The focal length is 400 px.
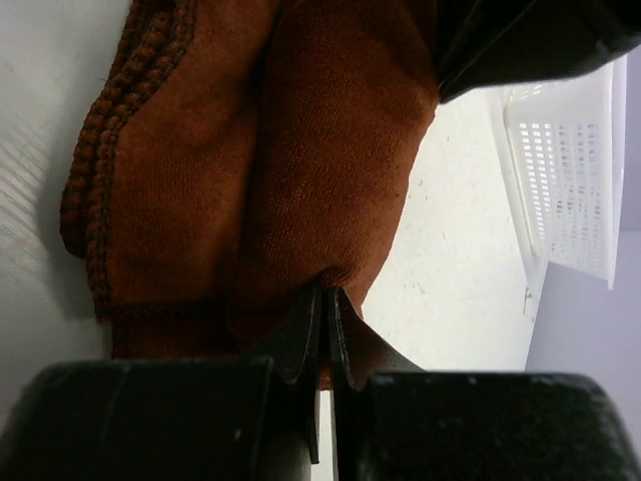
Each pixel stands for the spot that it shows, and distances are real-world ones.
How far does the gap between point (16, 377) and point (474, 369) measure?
1.338 feet

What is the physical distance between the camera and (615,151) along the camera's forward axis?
0.638m

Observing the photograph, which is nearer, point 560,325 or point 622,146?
point 622,146

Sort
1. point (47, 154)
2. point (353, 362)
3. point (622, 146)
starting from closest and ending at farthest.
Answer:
point (353, 362) < point (47, 154) < point (622, 146)

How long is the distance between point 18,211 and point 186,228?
4.4 cm

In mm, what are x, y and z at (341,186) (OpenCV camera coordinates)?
(4, -20, 133)

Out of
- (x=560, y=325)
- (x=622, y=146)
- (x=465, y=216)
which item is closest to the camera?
(x=465, y=216)

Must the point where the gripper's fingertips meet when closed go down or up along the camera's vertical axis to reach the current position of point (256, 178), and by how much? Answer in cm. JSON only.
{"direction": "up", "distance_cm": 4.1}

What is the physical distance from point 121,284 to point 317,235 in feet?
0.203

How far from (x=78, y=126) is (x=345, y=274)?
0.096m

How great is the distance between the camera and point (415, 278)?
0.986 feet

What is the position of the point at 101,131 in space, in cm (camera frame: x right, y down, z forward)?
(-6.5, -3.3, 11.2)

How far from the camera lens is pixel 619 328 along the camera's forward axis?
64.9cm

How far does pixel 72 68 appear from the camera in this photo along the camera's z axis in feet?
0.381

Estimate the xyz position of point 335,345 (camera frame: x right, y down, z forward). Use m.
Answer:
(0.001, 0.022, 0.090)

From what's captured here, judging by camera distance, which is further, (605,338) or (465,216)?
(605,338)

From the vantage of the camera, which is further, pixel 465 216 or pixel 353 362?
pixel 465 216

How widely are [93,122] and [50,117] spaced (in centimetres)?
1.3

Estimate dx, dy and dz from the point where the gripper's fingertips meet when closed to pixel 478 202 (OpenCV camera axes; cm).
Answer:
(15.6, -6.3, 25.6)

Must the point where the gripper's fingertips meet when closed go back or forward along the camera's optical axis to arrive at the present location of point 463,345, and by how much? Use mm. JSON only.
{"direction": "forward", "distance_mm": 241}

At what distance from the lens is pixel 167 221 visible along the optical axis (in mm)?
118

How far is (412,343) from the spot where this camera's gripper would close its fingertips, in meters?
0.176

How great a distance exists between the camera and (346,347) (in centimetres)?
8.8

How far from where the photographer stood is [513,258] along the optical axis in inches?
20.77

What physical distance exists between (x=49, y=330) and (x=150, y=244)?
3.9cm

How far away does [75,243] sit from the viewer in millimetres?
112

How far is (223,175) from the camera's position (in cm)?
12.9
